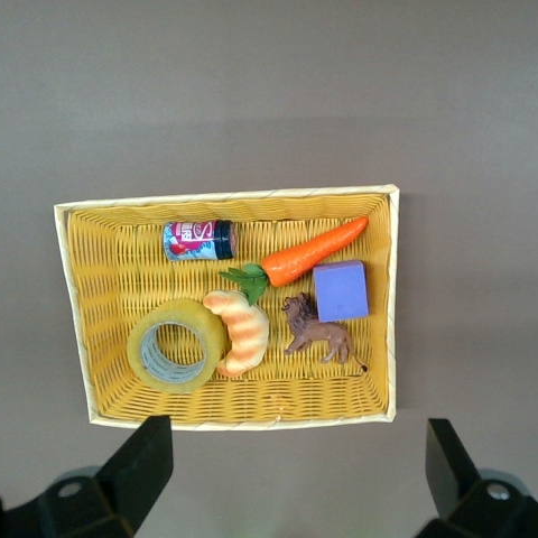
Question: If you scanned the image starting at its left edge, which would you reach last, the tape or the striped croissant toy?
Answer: the striped croissant toy

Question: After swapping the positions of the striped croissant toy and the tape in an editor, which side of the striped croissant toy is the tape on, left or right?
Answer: right

